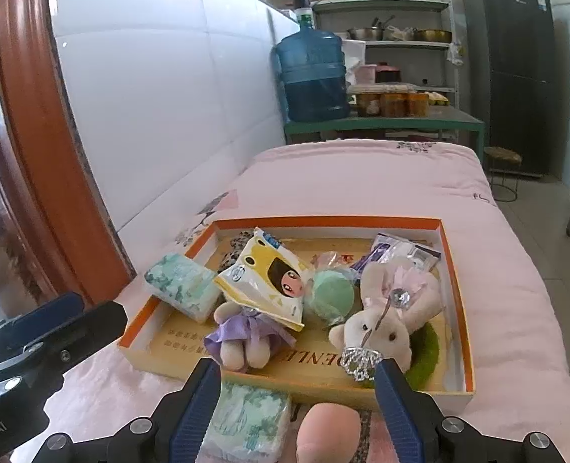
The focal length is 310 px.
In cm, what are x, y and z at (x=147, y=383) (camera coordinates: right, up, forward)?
(-13.1, -13.6, 24.2)

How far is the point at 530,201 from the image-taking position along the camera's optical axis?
1.508 meters

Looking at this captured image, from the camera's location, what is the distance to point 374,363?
176mm

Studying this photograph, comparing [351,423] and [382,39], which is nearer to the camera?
[351,423]

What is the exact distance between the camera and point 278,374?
0.765ft

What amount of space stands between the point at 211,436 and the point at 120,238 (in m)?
0.327

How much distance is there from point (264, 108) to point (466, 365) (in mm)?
1010

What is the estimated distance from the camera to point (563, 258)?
3.328 feet

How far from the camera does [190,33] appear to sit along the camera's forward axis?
0.563 meters

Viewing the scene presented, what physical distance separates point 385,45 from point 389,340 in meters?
2.346

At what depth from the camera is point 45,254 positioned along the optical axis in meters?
0.317

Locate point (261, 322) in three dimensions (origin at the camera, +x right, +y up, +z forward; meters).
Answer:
(-0.019, -0.075, 0.247)

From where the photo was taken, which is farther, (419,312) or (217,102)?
(217,102)

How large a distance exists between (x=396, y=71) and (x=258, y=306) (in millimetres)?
2279

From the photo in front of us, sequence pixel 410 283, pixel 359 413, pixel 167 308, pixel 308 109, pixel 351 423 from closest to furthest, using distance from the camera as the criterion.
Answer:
pixel 351 423, pixel 359 413, pixel 410 283, pixel 167 308, pixel 308 109

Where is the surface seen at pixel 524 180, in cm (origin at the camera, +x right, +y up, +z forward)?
(173.7, 46.3, 177.2)

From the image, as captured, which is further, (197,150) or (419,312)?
(197,150)

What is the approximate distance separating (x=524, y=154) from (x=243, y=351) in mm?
2402

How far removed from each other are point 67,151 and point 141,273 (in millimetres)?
208

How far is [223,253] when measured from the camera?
409mm

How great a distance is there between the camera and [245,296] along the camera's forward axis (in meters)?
0.238

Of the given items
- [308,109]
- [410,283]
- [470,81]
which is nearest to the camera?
[410,283]

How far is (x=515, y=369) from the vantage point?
18.4 centimetres
